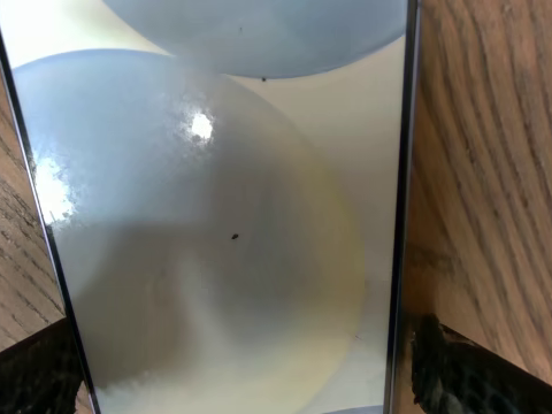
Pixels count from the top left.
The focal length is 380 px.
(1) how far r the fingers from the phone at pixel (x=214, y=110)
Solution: roughly 5.7 cm
